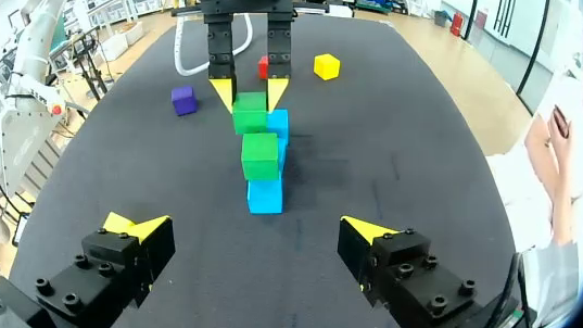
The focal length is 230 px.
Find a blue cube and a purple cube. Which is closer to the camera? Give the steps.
Blue cube: at (265, 196), depth ≈ 19.4 cm
Purple cube: at (184, 99), depth ≈ 30.0 cm
Comparison: 19.4 < 30.0
Answer: blue cube
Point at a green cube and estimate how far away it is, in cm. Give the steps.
Position in the image: (261, 147)
Edges: (260, 134), (260, 179)
Size in pixels = 179 − 134 = 45 px
Real size ≈ 3.9 cm
Depth = focal length × real size ÷ size in pixels = 230 × 3.9 ÷ 45 = 19.9 cm
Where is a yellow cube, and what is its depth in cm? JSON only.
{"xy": [326, 66], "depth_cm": 34.3}
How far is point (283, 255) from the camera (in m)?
0.181
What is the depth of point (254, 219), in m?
0.207
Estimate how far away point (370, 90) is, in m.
0.335
